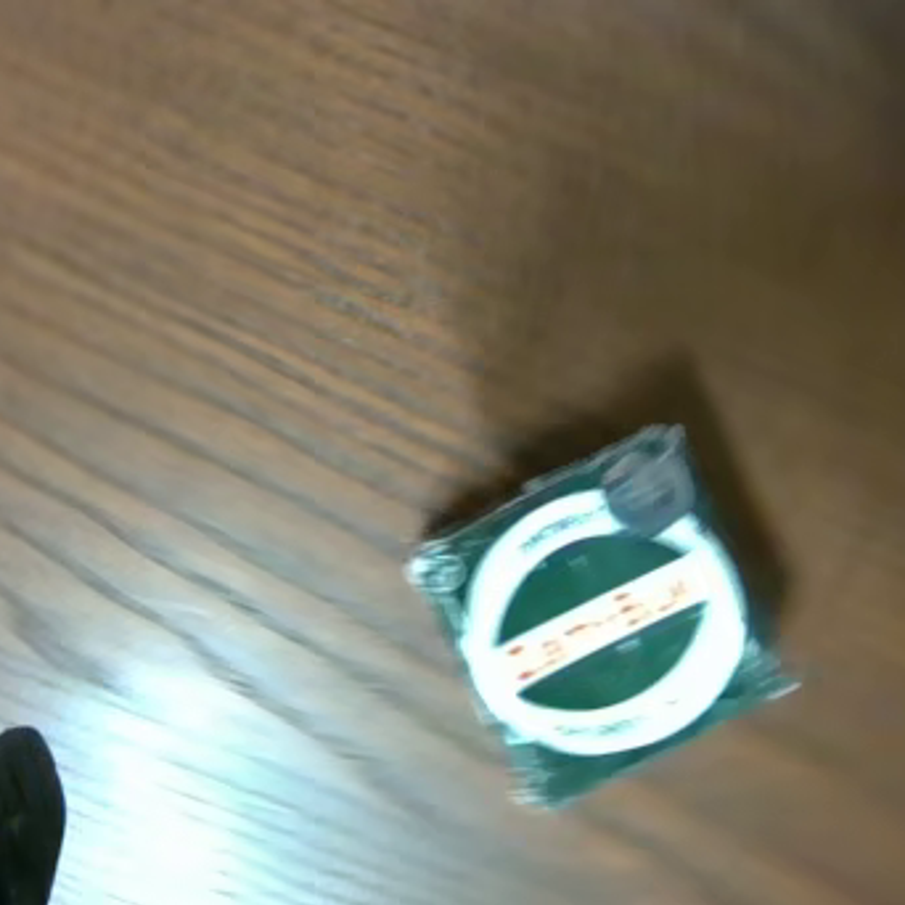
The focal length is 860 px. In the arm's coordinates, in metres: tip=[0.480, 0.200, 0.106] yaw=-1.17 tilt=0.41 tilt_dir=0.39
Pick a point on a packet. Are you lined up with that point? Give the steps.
Packet: at (604, 615)
Where the gripper would land: (476, 636)
Error right in the image ≈ 0.026 m
Error up in the image ≈ 0.004 m
Image right, in the arm's axes = (cos(yaw), sin(yaw)) = (cos(-1.17), sin(-1.17)) = (0.390, -0.921)
Image up, in the arm's axes = (-sin(yaw), cos(yaw)) = (0.921, 0.390)
Move = error right × image right + error up × image up = 0.026 × (0.390, -0.921) + 0.004 × (0.921, 0.390) = (0.014, -0.022) m
Target = tip + move = (0.480, 0.200) + (0.014, -0.022) = (0.494, 0.178) m
Distance to move = √(0.014² + (-0.022)²) = 0.026 m
Lined up (within 0.02 m)? 0.026 ≥ 0.02, so no
